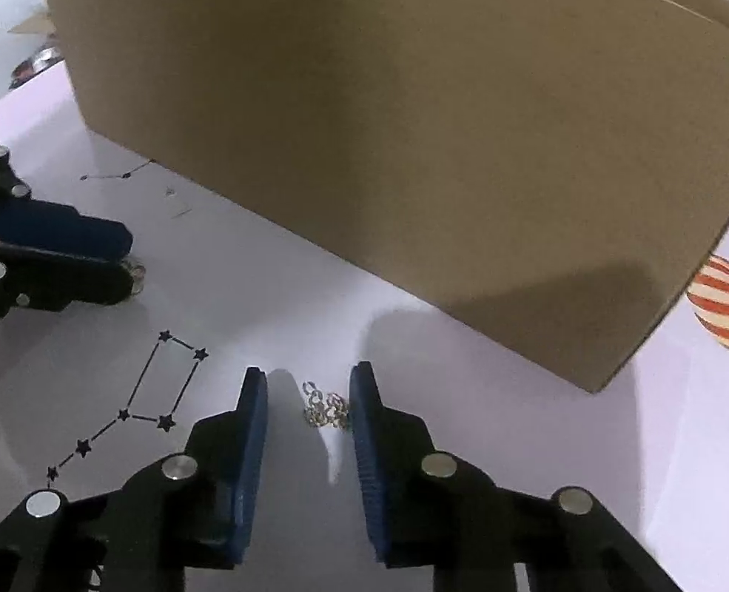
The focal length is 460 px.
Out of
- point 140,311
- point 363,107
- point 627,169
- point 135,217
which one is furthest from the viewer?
point 135,217

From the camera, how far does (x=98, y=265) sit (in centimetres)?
12.9

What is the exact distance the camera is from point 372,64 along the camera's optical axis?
97mm

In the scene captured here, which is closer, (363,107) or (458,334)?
(363,107)

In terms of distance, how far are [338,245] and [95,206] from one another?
4.48 inches

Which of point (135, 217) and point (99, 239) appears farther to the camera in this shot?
point (135, 217)

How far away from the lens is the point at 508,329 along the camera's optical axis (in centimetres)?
13.5

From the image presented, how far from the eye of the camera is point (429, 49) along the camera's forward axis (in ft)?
0.28

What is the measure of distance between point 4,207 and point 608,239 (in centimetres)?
18.4

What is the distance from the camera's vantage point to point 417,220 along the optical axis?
126 mm

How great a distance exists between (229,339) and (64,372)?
0.06 m

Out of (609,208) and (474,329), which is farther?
(474,329)

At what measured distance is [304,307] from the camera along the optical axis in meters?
0.15

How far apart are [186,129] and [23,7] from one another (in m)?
1.49

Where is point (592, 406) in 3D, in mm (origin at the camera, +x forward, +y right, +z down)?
(128, 73, 35)

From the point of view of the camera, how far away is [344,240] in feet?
0.50

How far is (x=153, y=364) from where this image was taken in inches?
5.07

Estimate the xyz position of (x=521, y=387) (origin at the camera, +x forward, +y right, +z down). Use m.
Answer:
(0.132, 0.048, 0.028)

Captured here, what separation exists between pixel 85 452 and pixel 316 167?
11.1 centimetres

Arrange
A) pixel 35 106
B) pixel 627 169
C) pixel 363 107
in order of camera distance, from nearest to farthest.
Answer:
pixel 627 169 → pixel 363 107 → pixel 35 106

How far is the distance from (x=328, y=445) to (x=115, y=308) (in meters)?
0.09

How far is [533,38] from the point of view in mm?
72

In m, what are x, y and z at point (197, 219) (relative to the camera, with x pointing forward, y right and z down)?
(0.170, -0.066, -0.030)
